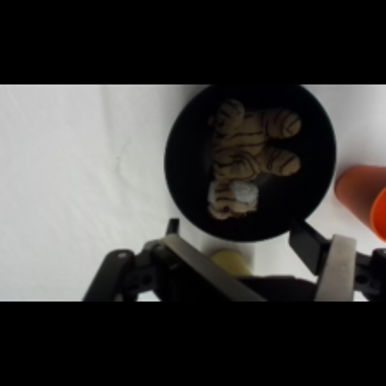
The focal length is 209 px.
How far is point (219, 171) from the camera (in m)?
0.241
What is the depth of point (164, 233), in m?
0.313
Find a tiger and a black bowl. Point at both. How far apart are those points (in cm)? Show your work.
Tiger: pixel (245, 159), depth ≈ 23.4 cm
Black bowl: pixel (181, 173), depth ≈ 24.8 cm
Difference in the image plane ≈ 7.4 cm
Depth difference = 24.8 - 23.4 = 1.4 cm
Distance = √(difference in the image plane² + depth difference²) = √(7.4² + 1.4²) = 7.5 cm
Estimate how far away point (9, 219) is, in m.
0.320
